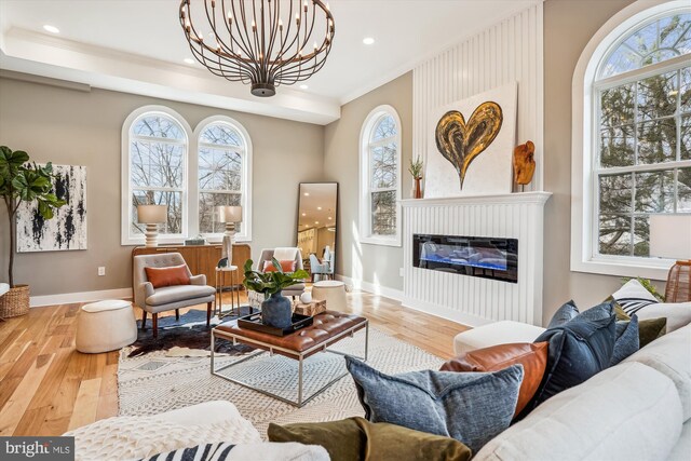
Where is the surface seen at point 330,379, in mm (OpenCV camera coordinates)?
(-109, 1109, 2594)

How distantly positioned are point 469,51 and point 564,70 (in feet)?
3.88

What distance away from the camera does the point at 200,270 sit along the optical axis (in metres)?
5.25

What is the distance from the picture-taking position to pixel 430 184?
177 inches

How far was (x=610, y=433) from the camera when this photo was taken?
671 millimetres

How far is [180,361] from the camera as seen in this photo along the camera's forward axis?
2916 mm

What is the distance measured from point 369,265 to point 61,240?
14.4 feet

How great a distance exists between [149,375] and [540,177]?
3.87m

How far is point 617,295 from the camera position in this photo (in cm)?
204

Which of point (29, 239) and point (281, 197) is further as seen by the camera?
point (281, 197)

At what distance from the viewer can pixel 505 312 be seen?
141 inches

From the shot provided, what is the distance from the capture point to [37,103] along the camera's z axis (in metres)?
4.58

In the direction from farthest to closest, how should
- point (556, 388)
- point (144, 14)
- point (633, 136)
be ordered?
point (144, 14) → point (633, 136) → point (556, 388)

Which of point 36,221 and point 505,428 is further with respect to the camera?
point 36,221

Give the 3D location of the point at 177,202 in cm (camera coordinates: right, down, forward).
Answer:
(-270, -45, 561)

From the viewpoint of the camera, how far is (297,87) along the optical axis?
18.9 ft

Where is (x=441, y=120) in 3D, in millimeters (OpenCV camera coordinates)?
(1201, -1384, 4379)

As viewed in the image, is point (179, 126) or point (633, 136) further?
point (179, 126)

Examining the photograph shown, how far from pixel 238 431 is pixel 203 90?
207 inches

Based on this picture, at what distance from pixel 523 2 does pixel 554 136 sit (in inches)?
55.0

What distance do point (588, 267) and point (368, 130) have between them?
3.80m

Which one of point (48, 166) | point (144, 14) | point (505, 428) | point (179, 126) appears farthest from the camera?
point (179, 126)

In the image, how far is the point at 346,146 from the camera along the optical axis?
6293mm
